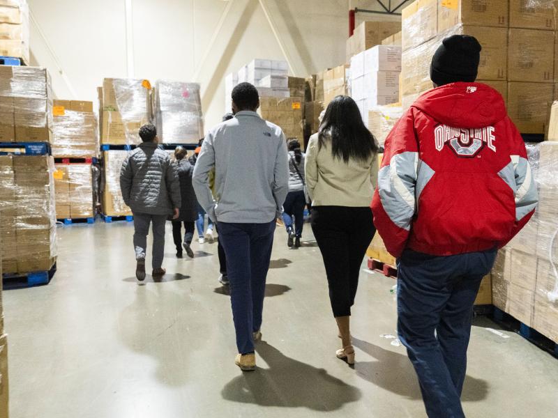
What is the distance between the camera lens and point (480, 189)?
2.05 m

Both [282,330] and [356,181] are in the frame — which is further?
[282,330]

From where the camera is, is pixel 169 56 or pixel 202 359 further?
pixel 169 56

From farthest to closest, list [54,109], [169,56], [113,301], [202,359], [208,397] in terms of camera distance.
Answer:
[169,56] → [54,109] → [113,301] → [202,359] → [208,397]

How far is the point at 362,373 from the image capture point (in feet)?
11.2

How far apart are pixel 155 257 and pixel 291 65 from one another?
919 centimetres

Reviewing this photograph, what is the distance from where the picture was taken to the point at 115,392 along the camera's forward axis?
326 centimetres

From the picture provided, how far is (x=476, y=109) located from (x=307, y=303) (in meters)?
3.30

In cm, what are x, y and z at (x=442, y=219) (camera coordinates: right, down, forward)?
(61, 4, 201)

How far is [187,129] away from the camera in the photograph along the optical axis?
12.1 m

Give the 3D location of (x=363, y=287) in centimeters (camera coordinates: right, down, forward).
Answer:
(88, 81, 561)

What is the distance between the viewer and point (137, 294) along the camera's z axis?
18.3ft

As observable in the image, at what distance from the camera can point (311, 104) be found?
39.2 feet

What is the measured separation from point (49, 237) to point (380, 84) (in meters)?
4.47

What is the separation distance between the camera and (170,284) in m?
5.95

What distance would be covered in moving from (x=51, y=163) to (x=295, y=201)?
3.26m

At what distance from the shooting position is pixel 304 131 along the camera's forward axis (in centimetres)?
1191

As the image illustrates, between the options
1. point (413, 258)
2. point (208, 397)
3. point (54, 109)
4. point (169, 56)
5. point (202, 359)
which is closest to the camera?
point (413, 258)

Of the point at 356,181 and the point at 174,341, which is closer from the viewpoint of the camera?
the point at 356,181

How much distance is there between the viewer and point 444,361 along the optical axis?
226 centimetres

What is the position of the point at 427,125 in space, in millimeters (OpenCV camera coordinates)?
(573, -325, 2081)

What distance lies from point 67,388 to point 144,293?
7.41ft

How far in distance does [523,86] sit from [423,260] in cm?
293
